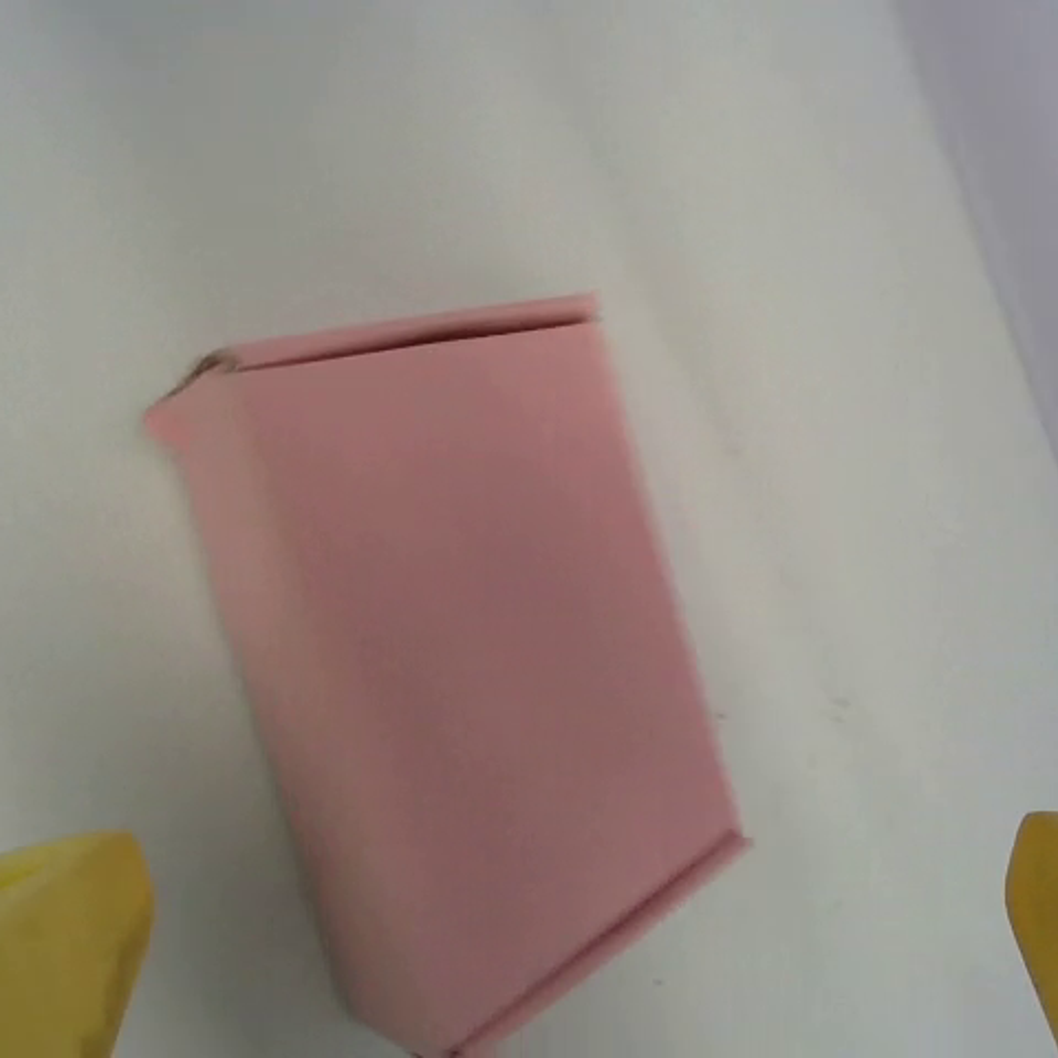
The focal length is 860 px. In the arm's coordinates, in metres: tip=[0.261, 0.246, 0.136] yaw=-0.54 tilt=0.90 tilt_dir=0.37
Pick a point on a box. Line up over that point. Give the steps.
Box: at (181, 404)
Where the gripper would land: (230, 785)
Gap right in the image ≈ -0.022 m
Gap up in the image ≈ 0.077 m
Image right, in the arm's axes = (cos(yaw), sin(yaw)) = (cos(-0.54), sin(-0.54)) = (0.858, -0.514)
Image up, in the arm's axes = (-sin(yaw), cos(yaw)) = (0.514, 0.858)
Move = gap right × image right + gap up × image up = -0.022 × (0.858, -0.514) + 0.077 × (0.514, 0.858) = (0.021, 0.077) m
Goal = tip + move = (0.261, 0.246) + (0.021, 0.077) = (0.282, 0.323) m
Length of the move = √(0.021² + 0.077²) = 0.080 m
Already lined up (within 0.02 m)? 0.080 ≥ 0.02, so no
